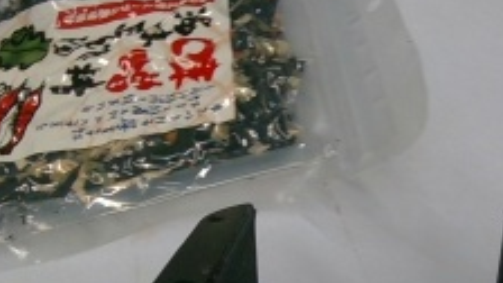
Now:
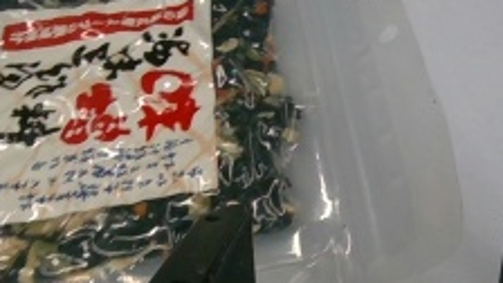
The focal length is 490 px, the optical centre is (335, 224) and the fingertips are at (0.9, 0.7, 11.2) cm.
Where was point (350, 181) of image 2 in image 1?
[343, 112]
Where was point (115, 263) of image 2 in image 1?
[151, 174]
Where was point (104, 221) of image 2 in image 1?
[141, 145]
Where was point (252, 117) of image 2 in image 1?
[263, 69]
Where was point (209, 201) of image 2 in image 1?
[228, 128]
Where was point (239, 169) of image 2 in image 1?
[252, 105]
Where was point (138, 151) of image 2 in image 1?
[169, 97]
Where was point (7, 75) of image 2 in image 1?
[61, 46]
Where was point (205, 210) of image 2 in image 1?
[224, 135]
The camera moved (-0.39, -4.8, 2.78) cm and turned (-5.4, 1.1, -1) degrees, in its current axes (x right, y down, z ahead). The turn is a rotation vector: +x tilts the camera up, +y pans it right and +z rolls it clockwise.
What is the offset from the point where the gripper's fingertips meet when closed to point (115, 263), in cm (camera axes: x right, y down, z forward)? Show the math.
Match in image 1: (151, 174)
Lens distortion: small
Corrected for the turn = (151, 174) rotated by (5.4, -1.1, 1) degrees = (139, 123)
Disparity in y = 123 - 263 = -140 px
Pixels from centre = 123 - 224 = -101 px
Depth = (focal length · move down - pixels from centre · move ahead) / disparity = (490 · (-4.8) - (-101) · 2.78) / (-140) = (-2352 - (-280.78)) / (-140) = -2071.22 / (-140) = 14.8 cm
Right of the camera = (x - centre x) · depth / focal length = (115 - 335) · 14.8 / 490 = -6.6 cm
Down from the camera = (y - centre y) · depth / focal length = (263 - 224) · 14.8 / 490 = 1.2 cm
Offset = (right, down, depth) - fingertips = (-6.6, 1.2, 14.8) - (0.9, 0.7, 11.2) = (-7.5, 0.5, 3.6) cm
Between the fingers? no
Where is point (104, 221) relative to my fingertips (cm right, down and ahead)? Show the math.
Match in image 1: (141, 145)
Lens distortion: small
Corrected for the turn = (141, 145) rotated by (5.4, -1.1, 1) degrees = (128, 92)
Disparity in y = 92 - 221 = -129 px
Pixels from centre = 92 - 224 = -132 px
Depth = (focal length · move down - pixels from centre · move ahead) / disparity = (490 · (-4.8) - (-132) · 2.78) / (-129) = (-2352 - (-366.96)) / (-129) = -1985.04 / (-129) = 15.4 cm
Right of the camera = (x - centre x) · depth / focal length = (104 - 335) · 15.4 / 490 = -7.3 cm
Down from the camera = (y - centre y) · depth / focal length = (221 - 224) · 15.4 / 490 = -0.1 cm
Offset = (right, down, depth) - fingertips = (-7.3, -0.1, 15.4) - (0.9, 0.7, 11.2) = (-8.2, -0.8, 4.2) cm
Between the fingers? no
